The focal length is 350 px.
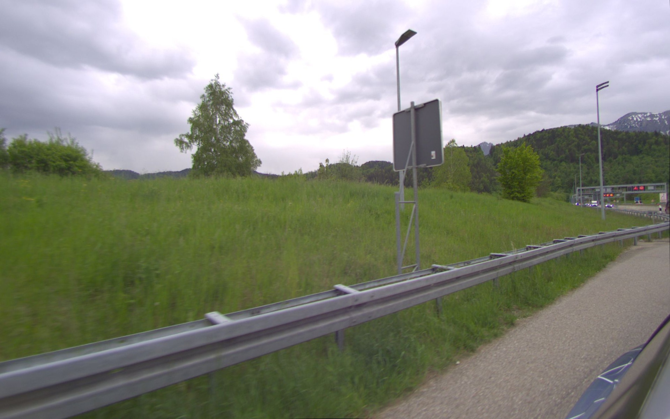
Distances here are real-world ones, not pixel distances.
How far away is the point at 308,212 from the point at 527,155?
34.0 metres

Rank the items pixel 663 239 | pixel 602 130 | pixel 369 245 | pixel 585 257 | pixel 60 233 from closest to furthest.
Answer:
1. pixel 60 233
2. pixel 369 245
3. pixel 585 257
4. pixel 663 239
5. pixel 602 130

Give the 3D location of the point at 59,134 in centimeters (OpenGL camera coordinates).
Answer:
(-1202, 301, -1537)

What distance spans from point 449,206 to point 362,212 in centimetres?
826

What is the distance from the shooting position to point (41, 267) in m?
3.84

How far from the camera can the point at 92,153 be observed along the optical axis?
1601 cm

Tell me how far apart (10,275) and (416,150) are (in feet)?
17.5

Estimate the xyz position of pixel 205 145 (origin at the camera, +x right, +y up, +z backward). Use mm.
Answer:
(-11320, 5186, -31266)

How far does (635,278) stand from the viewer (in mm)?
7173

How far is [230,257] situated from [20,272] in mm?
2330

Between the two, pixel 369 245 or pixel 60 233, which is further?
pixel 369 245

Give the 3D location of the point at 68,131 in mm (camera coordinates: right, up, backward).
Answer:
(-12172, 3287, -16083)

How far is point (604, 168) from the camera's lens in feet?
87.6

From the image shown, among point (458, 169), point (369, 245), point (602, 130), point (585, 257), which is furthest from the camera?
point (458, 169)

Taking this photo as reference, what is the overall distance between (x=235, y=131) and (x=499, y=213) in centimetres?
2381

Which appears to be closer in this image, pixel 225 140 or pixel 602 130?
pixel 602 130

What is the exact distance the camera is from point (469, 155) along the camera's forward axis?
152ft

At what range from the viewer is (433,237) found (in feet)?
29.8

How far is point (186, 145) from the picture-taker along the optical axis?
32924mm

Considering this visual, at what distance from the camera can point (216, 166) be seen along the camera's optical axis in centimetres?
3191

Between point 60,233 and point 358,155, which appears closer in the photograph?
point 60,233

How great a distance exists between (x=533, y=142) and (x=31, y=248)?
39.8m

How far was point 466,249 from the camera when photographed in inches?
345
